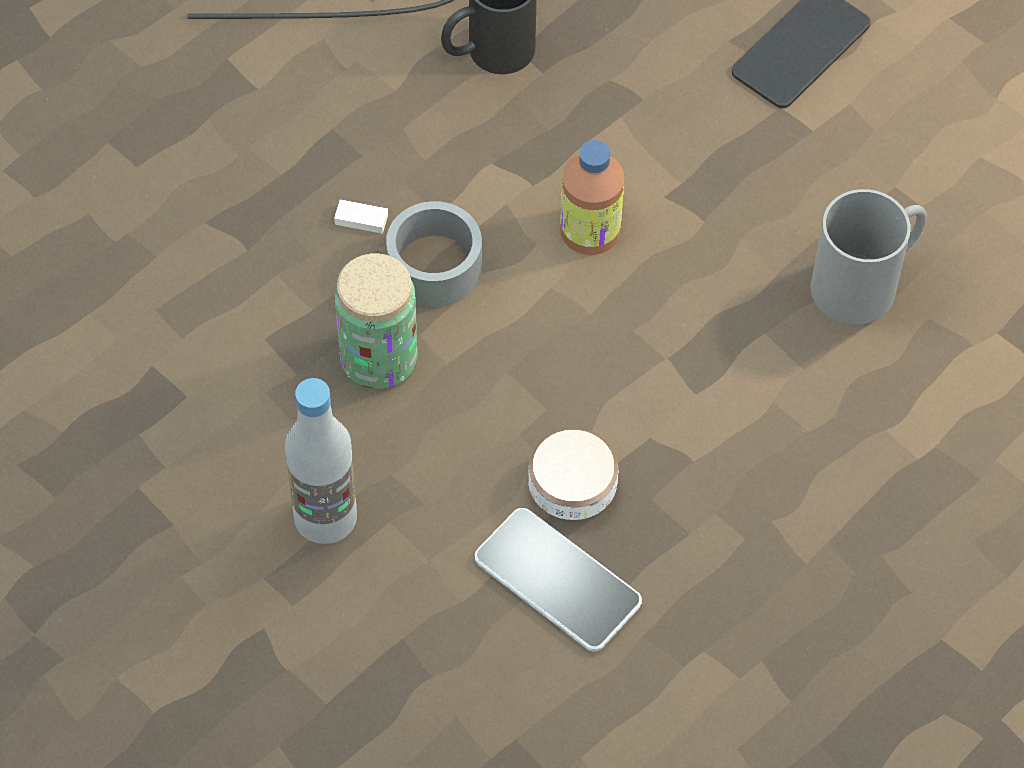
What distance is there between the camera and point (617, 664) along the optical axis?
2.529 metres

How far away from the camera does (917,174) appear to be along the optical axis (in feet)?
9.222

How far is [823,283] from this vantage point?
2689 millimetres

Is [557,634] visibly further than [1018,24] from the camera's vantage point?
No

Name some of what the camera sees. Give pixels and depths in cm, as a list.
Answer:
- bottle (320, 467): 246.6 cm
- can (573, 474): 259.0 cm

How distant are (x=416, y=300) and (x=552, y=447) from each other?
0.227 m

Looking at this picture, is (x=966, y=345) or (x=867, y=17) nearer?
(x=966, y=345)

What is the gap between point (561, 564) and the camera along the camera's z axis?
8.436ft

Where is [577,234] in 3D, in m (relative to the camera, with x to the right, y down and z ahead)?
(0.065, -0.149, 2.731)

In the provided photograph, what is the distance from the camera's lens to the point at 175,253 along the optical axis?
2753 millimetres

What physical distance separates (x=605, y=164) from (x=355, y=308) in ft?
0.955

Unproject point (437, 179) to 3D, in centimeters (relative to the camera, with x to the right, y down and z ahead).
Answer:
(-7.6, -20.9, 280.2)

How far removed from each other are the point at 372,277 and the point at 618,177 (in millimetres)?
276

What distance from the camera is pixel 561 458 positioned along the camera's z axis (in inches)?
102.29

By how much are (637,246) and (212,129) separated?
0.458m

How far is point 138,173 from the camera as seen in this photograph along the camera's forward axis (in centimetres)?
280.2

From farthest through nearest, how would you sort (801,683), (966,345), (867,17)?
(867,17), (966,345), (801,683)

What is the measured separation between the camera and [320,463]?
2.463 meters
